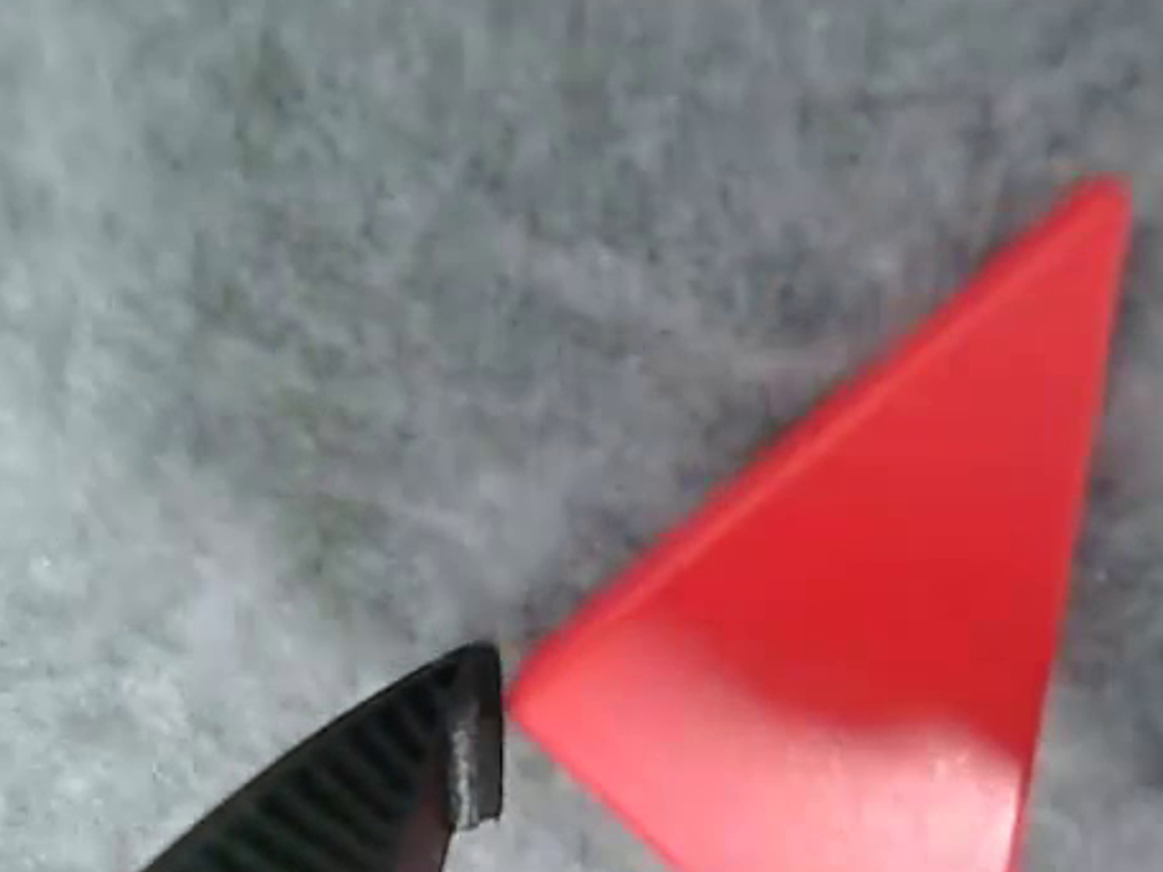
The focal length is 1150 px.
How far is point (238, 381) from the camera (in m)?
0.111
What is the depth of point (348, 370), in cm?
10.9
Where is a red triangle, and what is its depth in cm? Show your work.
Pixel: (802, 694)
Edges: (626, 573), (1050, 649)
Apparent size = √((1050 - 626)² + (649 - 573)²) = 431 px
True size ≈ 3.8 cm
Distance from the camera = focal length × true size / apparent size = 1150 × 3.8 / 431 = 10.1 cm
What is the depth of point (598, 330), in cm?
10.3
